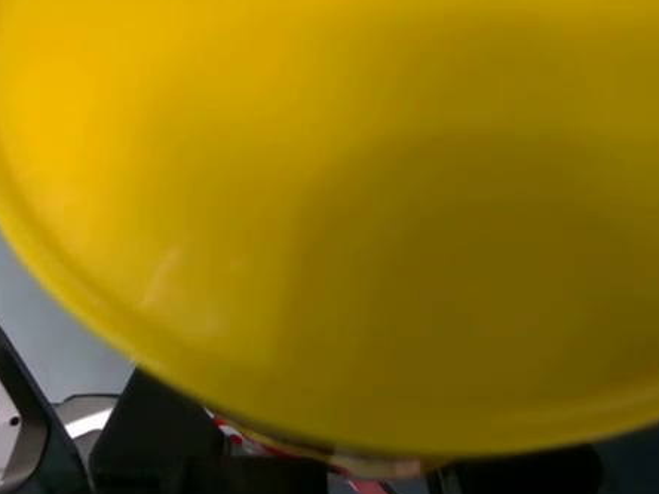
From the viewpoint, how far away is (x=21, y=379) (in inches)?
15.61

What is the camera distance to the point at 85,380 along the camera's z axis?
1.08 meters

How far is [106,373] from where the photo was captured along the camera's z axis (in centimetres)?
109.7

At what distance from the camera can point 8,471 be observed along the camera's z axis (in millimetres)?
353

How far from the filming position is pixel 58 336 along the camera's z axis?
1.14 m
